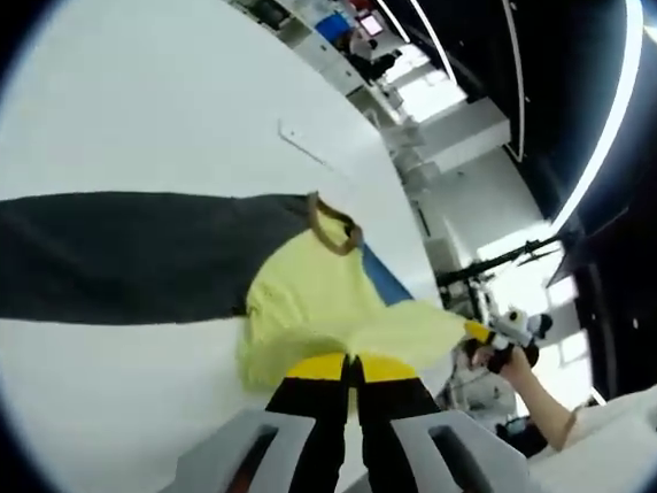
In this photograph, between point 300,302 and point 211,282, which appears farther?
point 300,302

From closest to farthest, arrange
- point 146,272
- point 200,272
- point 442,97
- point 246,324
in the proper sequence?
1. point 146,272
2. point 200,272
3. point 246,324
4. point 442,97

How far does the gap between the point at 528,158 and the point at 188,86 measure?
522.4 centimetres

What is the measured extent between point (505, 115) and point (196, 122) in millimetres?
4851

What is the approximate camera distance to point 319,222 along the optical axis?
39.1cm

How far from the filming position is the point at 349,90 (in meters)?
2.133

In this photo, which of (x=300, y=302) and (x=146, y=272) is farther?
(x=300, y=302)

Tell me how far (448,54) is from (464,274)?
5566 mm

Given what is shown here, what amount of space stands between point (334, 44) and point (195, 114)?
7.547ft

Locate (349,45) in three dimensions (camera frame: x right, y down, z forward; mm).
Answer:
(150, -1952, 1764)

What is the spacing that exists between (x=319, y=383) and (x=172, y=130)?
0.306 metres

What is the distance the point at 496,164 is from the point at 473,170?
54.6 cm

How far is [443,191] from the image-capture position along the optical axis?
180.57 inches

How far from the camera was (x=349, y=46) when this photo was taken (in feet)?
5.819

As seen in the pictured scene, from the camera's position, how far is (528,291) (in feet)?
10.458

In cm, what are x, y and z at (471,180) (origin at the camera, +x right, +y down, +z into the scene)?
(290.2, -137.0, 425.6)

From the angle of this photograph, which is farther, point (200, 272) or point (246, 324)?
point (246, 324)

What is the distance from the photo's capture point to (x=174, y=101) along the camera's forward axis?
0.236 meters

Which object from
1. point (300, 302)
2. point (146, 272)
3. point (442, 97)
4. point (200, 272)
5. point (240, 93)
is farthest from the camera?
point (442, 97)

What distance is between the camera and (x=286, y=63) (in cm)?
60.0

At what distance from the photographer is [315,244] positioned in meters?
0.364

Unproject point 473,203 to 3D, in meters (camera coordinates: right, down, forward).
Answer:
(2.865, -0.866, 4.179)

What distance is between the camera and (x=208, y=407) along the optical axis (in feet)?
0.508
